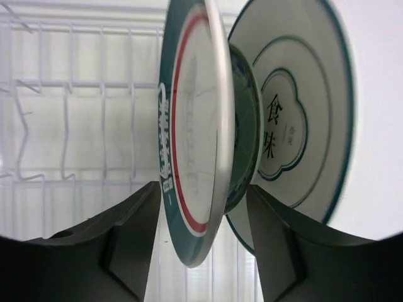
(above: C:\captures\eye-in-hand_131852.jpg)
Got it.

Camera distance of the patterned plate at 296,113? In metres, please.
Roughly 0.166 m from the viewpoint.
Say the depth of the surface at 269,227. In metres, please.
The surface at 269,227 sits about 0.096 m away.
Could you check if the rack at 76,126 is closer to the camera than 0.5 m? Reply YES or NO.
YES.
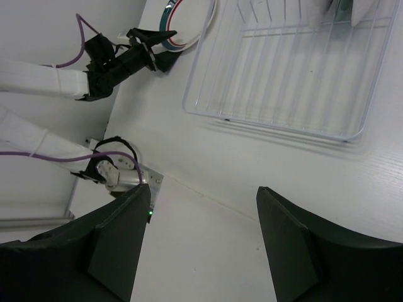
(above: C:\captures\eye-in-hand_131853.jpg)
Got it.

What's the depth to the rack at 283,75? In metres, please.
The rack at 283,75 sits about 0.480 m away.
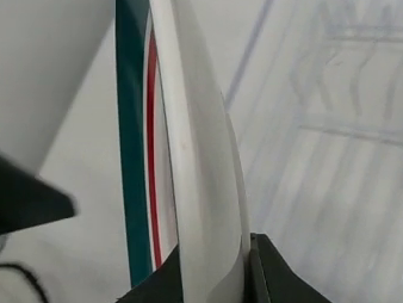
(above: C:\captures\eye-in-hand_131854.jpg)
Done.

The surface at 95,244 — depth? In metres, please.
Maybe 0.639 m.
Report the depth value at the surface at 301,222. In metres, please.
0.468 m, roughly.
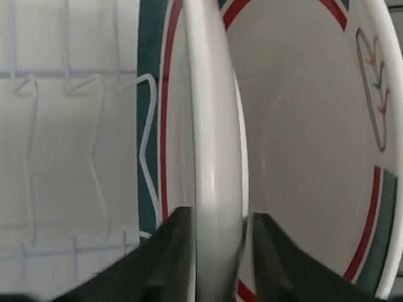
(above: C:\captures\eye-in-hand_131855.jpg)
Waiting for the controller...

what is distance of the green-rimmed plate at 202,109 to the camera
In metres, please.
Estimated at 0.118 m.
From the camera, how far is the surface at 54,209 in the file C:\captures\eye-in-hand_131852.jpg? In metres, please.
Roughly 0.286 m from the viewpoint.
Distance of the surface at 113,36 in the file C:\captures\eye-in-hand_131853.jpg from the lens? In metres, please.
It's about 0.870 m away.
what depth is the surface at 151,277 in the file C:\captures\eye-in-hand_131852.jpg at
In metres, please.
About 0.300 m.
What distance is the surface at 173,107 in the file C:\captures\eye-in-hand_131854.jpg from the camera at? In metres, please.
Looks like 0.096 m.
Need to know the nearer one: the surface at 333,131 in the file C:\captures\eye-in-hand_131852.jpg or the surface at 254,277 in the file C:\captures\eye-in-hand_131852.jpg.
Should be the surface at 333,131 in the file C:\captures\eye-in-hand_131852.jpg.
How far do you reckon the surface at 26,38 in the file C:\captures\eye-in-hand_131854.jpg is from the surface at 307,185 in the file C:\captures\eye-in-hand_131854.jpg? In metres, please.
Roughly 0.590 m in a straight line.
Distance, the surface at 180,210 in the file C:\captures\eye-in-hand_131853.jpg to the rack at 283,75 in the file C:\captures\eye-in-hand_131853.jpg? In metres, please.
Around 0.366 m, point to point.
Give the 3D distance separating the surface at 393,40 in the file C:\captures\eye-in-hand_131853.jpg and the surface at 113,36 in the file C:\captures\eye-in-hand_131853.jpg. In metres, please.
My estimate is 0.826 m.
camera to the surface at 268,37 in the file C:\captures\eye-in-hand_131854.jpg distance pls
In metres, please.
Around 0.591 m.
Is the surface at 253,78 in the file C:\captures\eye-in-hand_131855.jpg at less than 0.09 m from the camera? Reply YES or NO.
NO.
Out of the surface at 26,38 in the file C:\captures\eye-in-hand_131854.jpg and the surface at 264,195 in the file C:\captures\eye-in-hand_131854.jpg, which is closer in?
The surface at 264,195 in the file C:\captures\eye-in-hand_131854.jpg is closer to the camera.
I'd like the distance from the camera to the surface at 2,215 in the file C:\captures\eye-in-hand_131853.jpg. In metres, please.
About 0.771 m from the camera.
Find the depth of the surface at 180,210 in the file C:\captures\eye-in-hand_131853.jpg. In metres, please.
I'd estimate 0.576 m.
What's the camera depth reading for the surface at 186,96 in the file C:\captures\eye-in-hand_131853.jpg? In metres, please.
Looks like 0.606 m.
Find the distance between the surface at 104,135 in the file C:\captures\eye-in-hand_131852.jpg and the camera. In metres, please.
Close to 0.291 m.
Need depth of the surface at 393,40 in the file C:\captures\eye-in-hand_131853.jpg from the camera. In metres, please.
Close to 0.380 m.
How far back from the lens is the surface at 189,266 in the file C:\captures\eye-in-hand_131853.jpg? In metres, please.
I'd say 0.534 m.
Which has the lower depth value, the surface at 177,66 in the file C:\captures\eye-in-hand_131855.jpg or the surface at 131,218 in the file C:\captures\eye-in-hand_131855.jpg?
The surface at 177,66 in the file C:\captures\eye-in-hand_131855.jpg is closer.
